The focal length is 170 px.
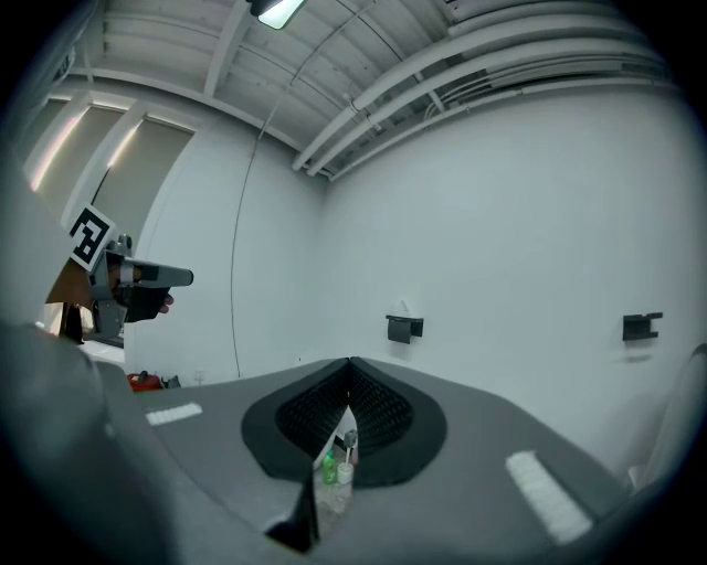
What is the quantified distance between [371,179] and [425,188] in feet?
2.12

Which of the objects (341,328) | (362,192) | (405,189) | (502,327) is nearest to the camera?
(502,327)

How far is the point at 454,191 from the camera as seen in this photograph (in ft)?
3.04

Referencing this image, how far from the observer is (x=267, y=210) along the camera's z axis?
1.55 m

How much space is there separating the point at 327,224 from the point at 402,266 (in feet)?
3.75

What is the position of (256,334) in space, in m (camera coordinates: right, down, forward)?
(-0.902, 0.519, 1.393)

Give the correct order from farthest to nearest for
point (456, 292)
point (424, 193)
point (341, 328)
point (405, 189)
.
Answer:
point (341, 328) → point (405, 189) → point (424, 193) → point (456, 292)

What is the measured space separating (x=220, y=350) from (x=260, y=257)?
0.92 m

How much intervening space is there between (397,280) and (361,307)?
36.1 cm

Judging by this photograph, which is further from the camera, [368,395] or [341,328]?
[341,328]

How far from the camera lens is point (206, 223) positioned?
44.87 inches

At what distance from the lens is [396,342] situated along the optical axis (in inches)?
40.92

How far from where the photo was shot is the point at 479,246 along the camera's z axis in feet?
2.57

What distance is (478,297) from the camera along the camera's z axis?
2.465 feet

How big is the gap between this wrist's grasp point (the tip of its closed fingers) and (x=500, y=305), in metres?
0.93

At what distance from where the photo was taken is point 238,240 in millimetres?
1340

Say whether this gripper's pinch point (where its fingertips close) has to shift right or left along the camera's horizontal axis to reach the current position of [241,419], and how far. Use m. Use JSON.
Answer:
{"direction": "left", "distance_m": 0.033}

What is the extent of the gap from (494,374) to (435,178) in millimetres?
1286

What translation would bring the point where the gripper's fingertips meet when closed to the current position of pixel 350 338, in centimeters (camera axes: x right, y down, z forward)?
(-1.6, 42.8, 121.3)

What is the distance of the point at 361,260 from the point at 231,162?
1.67 meters

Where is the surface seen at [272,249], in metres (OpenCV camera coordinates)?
(-0.815, -0.297, 1.568)

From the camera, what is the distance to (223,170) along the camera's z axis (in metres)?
1.22

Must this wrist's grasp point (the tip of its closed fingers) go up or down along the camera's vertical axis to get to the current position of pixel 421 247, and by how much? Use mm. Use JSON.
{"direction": "up", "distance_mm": 261}

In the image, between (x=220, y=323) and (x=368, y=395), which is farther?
(x=220, y=323)

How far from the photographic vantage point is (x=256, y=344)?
1.38 meters

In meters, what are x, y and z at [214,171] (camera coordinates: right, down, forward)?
(-1.330, -1.037, 1.158)

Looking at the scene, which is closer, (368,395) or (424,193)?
(368,395)
